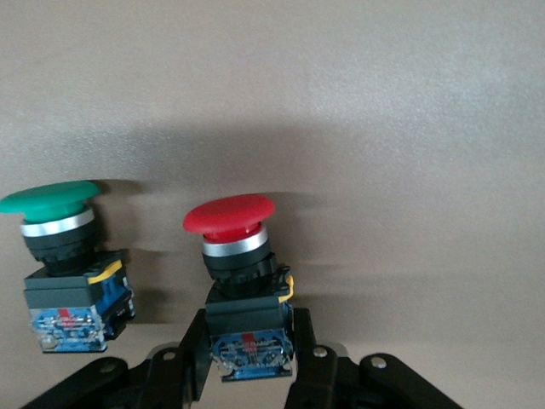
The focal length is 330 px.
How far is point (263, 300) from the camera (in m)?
0.139
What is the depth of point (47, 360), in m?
0.198
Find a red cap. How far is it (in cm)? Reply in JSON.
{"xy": [232, 219], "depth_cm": 13.6}
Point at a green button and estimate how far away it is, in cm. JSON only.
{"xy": [46, 204], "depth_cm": 14.0}
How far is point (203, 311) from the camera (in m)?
0.155
